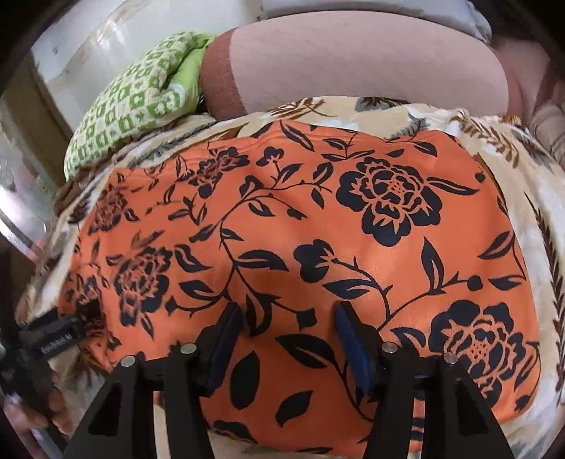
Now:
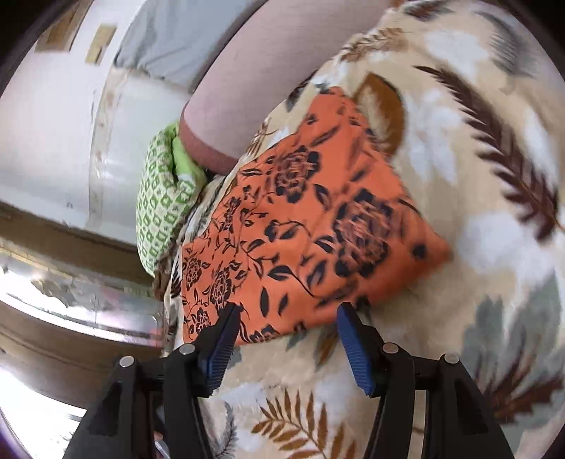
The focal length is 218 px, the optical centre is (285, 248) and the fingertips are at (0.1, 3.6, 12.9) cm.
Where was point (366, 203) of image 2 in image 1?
[503, 326]
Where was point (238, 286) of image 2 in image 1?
[185, 308]
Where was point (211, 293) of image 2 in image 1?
[119, 271]
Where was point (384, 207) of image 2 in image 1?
[517, 344]
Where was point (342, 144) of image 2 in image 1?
[478, 219]
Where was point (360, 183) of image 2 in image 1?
[499, 292]
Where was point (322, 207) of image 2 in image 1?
[427, 283]
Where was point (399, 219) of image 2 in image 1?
[523, 364]
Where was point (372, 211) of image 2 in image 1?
[502, 339]
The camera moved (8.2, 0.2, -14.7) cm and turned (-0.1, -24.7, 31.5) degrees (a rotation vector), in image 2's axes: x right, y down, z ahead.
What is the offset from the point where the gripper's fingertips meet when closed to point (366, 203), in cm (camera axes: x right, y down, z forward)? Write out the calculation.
In image 1: (503, 326)
Lens distortion: too large to triangulate
Estimated depth: about 16.1 cm
Right of the camera: about 6.4 cm
Down from the camera: about -3.5 cm
Offset = (right, down, depth) - fingertips = (6.4, -3.5, 16.1) - (0.1, 3.6, 12.9) = (6.3, -7.1, 3.2) cm
Would closing now pinch that exact spot? no
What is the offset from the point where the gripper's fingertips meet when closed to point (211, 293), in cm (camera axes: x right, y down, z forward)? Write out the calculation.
In image 1: (119, 271)
Lens distortion: too large to triangulate
Estimated depth: about 35.2 cm
Right of the camera: about -12.7 cm
Down from the camera: about 7.7 cm
Offset = (right, down, depth) - fingertips = (-12.7, 7.7, 35.2) - (0.1, 3.6, 12.9) = (-12.8, 4.1, 22.3) cm
Would closing now pinch that exact spot? no
